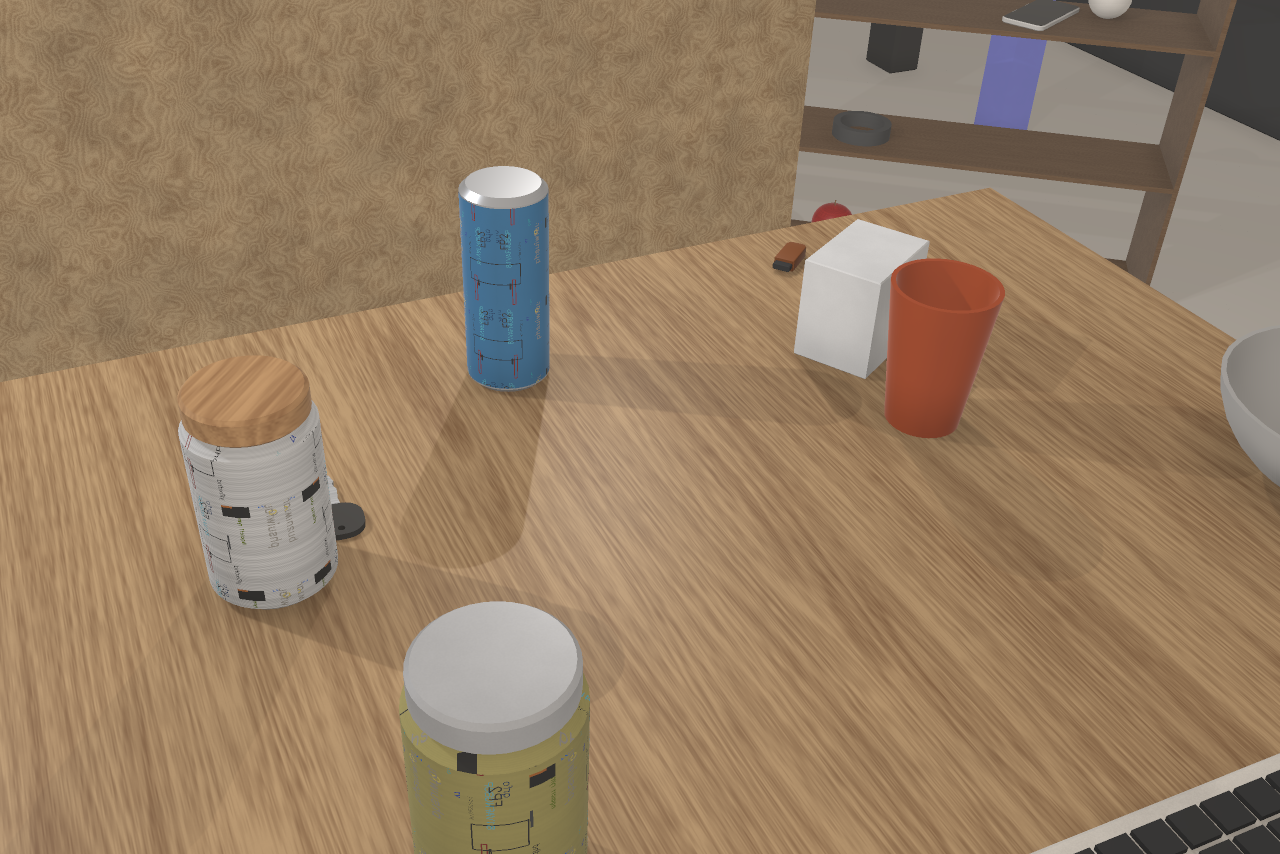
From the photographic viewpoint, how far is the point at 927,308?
28.49 inches

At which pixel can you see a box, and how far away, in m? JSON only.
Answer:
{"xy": [852, 296], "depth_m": 0.809}

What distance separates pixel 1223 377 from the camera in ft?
2.435

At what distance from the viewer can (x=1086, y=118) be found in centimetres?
291.4

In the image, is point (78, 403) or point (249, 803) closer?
point (249, 803)

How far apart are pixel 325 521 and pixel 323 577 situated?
3.2 centimetres

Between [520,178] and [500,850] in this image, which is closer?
[500,850]

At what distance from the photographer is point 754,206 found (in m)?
1.388

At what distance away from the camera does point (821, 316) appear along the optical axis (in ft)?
2.724

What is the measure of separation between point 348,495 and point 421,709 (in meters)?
0.311

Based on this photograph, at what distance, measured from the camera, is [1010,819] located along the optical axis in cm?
55.1

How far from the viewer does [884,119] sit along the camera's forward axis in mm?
2176

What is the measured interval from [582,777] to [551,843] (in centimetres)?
2.6

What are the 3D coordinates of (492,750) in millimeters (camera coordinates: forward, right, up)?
(423, -49, -108)

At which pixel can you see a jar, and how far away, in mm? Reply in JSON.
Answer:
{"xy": [258, 480], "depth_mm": 587}

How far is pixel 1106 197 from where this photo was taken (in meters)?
2.563

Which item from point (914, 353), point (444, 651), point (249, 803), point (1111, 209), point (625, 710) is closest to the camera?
point (444, 651)

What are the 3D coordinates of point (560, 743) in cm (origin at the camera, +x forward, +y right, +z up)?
(43.6, -2.7, -10.9)

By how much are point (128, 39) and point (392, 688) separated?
26.27 inches
